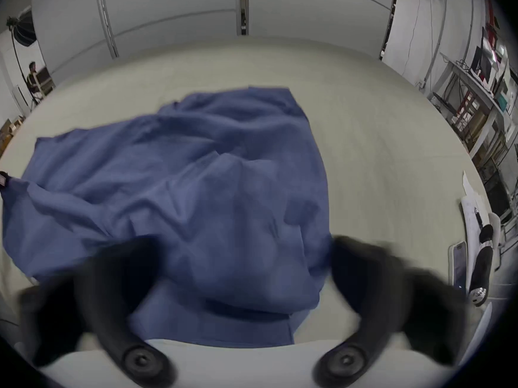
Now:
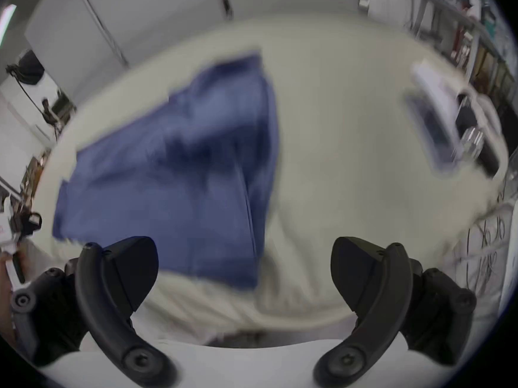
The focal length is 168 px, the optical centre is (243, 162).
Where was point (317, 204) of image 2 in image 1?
out of view
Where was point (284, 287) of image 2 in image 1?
out of view
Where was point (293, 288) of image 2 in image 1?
out of view
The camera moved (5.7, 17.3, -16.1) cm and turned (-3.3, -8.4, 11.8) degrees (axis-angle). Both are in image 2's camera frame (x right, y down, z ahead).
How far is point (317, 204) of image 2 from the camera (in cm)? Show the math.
In image 1: out of view, so can't triangulate
Depth ≈ 16.7 cm
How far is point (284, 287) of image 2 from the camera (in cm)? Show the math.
In image 1: out of view, so can't triangulate
Depth ≈ 14.4 cm
